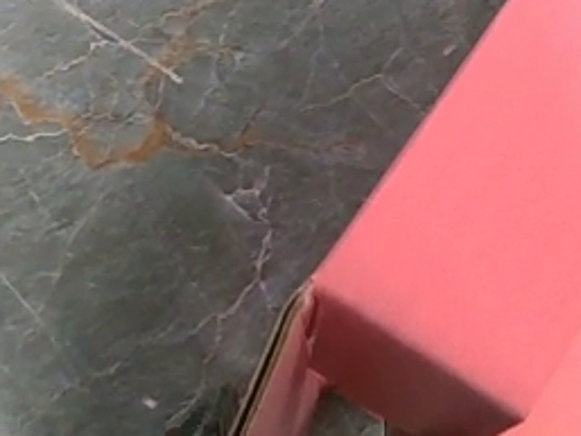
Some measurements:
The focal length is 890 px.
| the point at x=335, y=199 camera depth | 16.3 centimeters |
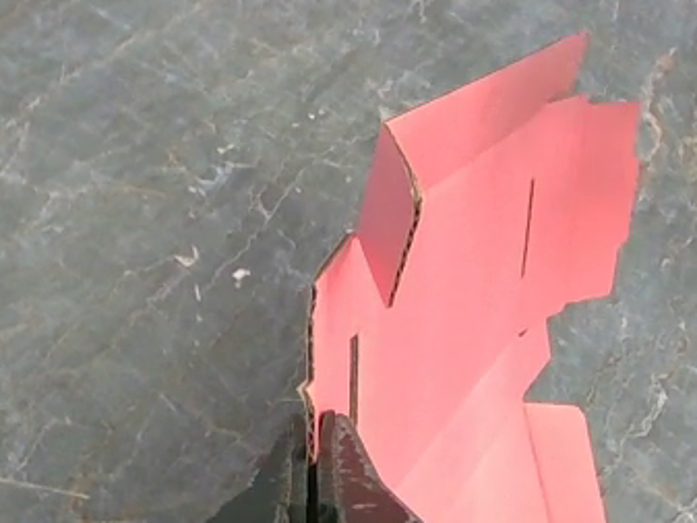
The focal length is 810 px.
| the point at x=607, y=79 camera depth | 56.0 centimeters |
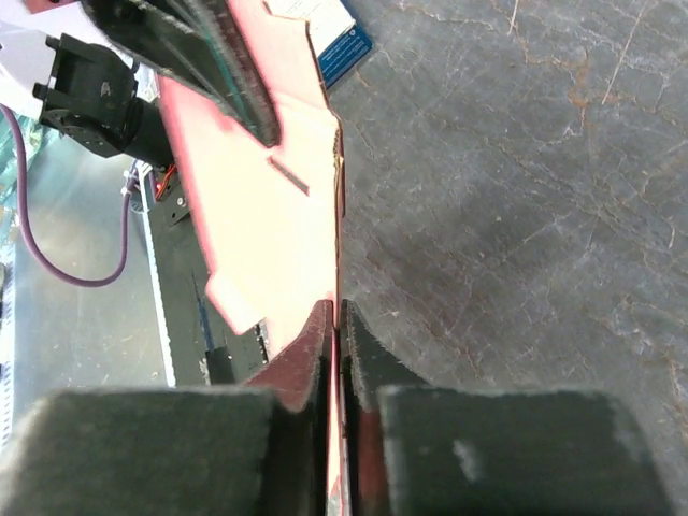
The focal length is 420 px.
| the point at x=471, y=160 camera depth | 29.7 centimeters |
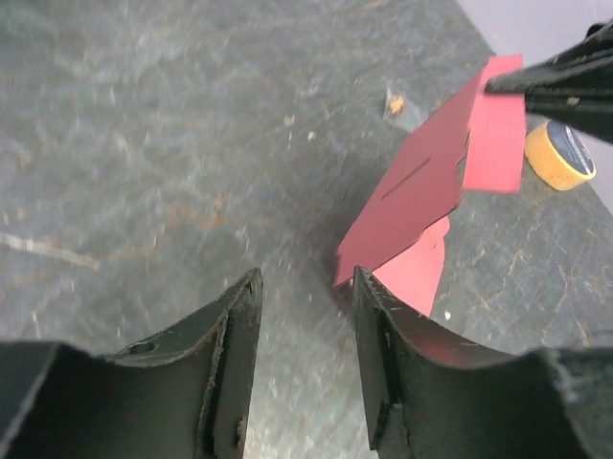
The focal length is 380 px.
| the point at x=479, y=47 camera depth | 64.3 centimeters |
